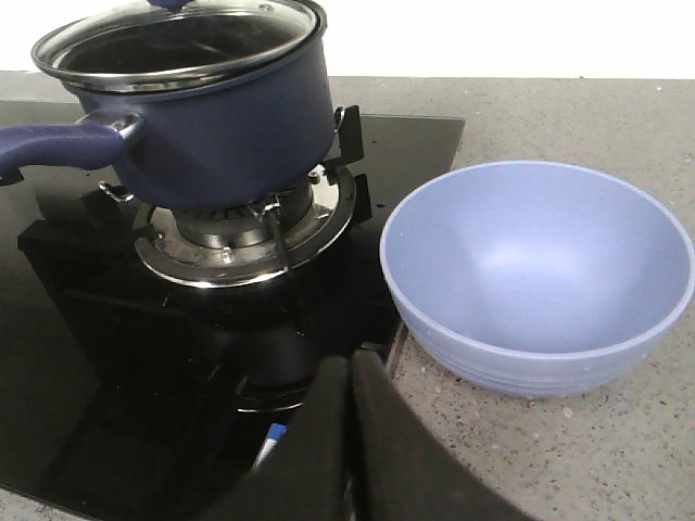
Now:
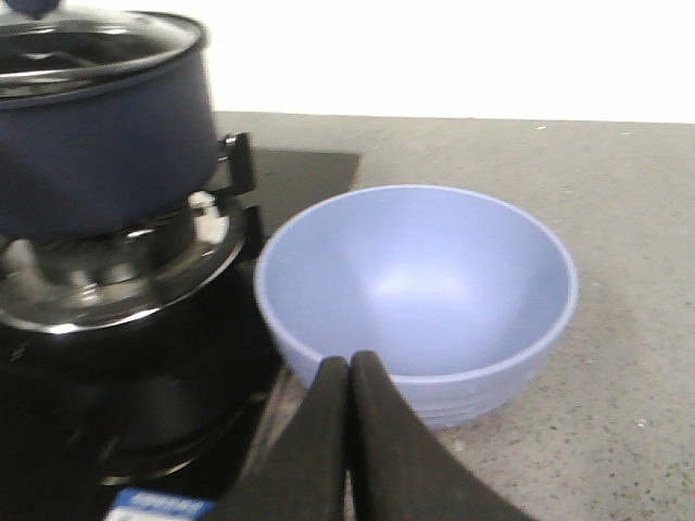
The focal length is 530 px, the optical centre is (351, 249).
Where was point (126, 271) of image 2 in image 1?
[255, 237]
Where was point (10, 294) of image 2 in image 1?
[159, 253]
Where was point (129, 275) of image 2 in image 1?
[258, 239]
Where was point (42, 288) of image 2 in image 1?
[186, 248]
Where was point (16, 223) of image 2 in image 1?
[166, 197]
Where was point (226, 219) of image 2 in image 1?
[337, 187]
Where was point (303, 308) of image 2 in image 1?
[417, 278]
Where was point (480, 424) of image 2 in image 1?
[588, 394]
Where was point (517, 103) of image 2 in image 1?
[634, 61]
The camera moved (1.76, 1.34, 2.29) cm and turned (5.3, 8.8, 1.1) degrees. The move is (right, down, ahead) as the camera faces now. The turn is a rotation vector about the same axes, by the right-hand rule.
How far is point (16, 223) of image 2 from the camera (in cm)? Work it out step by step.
Match in image 1: (166, 197)
Lens distortion: small
Without the rotation = (166, 197) rotated by (-5.3, -8.8, -1.1) degrees = (69, 249)
Shift in x = 69 - 16 = 53 px
Pixels from centre = 69 - 351 = -282 px
Depth = (focal length * move right - pixels from centre * move ahead) / shift = (530 * 1.76 - (-282) * 2.29) / 53 = (932.8 - (-645.78)) / 53 = 1578.58 / 53 = 29.8 cm
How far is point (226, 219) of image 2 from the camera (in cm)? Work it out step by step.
Match in image 1: (337, 187)
Lens distortion: small
Without the rotation = (337, 187) rotated by (-5.3, -8.8, -1.1) degrees = (254, 237)
Shift in x = 254 - 226 = 28 px
Pixels from centre = 254 - 351 = -97 px
Depth = (focal length * move right - pixels from centre * move ahead) / shift = (530 * 1.76 - (-97) * 2.29) / 28 = (932.8 - (-222.13)) / 28 = 1154.93 / 28 = 41.2 cm
